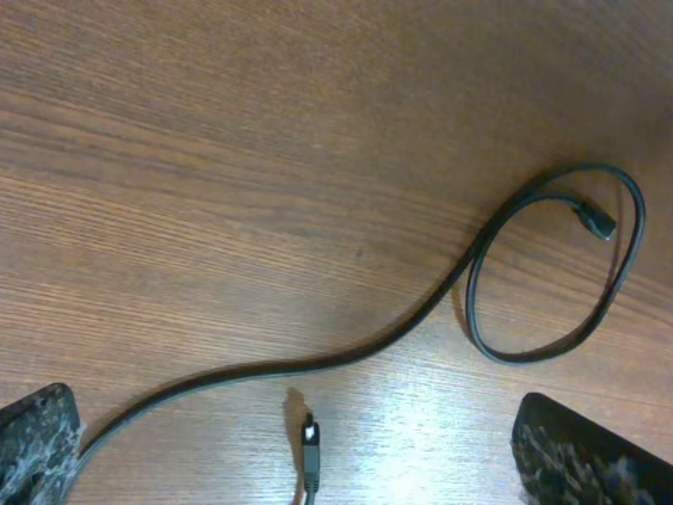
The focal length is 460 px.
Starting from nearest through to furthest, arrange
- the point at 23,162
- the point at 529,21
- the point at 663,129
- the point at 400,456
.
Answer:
the point at 23,162 → the point at 529,21 → the point at 400,456 → the point at 663,129

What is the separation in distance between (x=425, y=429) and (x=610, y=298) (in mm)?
178

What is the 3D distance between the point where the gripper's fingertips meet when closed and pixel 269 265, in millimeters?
157

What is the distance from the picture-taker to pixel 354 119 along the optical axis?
248 mm

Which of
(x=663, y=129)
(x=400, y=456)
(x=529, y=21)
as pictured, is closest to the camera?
(x=529, y=21)

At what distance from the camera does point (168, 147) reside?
0.698 feet

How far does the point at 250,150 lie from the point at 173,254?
65mm

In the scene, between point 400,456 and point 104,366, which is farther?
point 400,456

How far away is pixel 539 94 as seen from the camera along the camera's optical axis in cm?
29.4

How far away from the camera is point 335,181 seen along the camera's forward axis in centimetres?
25.1

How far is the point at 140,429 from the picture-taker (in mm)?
238

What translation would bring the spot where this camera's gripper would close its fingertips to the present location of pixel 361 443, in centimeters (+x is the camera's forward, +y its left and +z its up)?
(20.6, -2.3, -9.2)

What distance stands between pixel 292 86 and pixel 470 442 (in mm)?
278

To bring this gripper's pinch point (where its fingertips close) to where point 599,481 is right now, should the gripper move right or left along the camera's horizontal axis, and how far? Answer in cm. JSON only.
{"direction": "right", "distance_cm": 4.9}

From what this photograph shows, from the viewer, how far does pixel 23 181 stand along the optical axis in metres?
0.191

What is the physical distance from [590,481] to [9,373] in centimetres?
23.7

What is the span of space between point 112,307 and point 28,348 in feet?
0.139

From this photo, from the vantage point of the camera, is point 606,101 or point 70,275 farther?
point 606,101

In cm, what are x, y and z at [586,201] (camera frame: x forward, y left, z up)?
(33.2, -17.6, 3.6)

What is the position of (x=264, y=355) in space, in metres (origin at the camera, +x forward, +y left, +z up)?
(0.257, 0.041, -0.059)

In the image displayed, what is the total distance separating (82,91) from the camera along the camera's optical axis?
193 mm

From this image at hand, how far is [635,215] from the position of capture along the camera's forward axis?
349 millimetres

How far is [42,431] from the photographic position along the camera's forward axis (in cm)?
7.7

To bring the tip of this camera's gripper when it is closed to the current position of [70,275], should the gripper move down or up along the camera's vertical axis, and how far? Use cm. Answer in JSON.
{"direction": "up", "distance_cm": 2.3}

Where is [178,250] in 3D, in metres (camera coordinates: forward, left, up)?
(0.225, 0.080, 0.001)

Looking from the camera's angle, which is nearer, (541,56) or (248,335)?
(248,335)

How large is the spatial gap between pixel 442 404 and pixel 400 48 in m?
0.232
